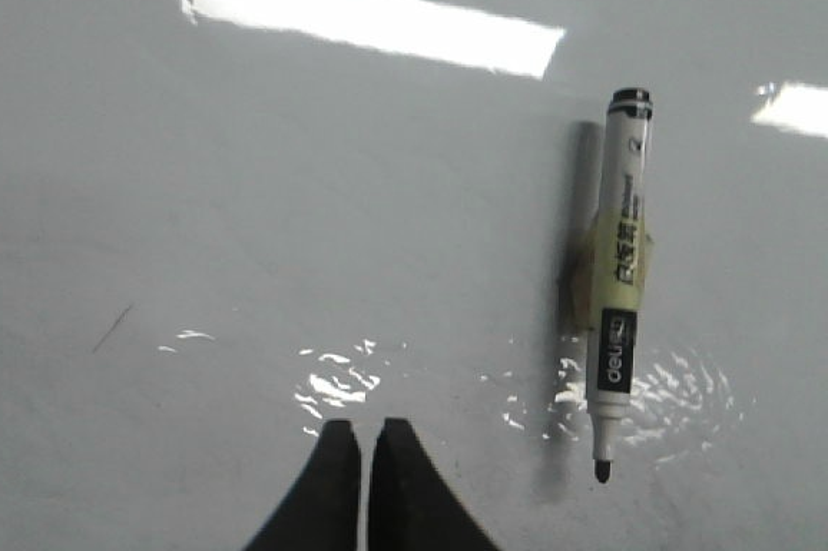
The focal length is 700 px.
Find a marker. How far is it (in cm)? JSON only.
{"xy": [619, 264], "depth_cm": 23.9}
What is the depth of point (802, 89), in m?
0.306
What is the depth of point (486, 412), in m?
0.246
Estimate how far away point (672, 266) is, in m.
0.276
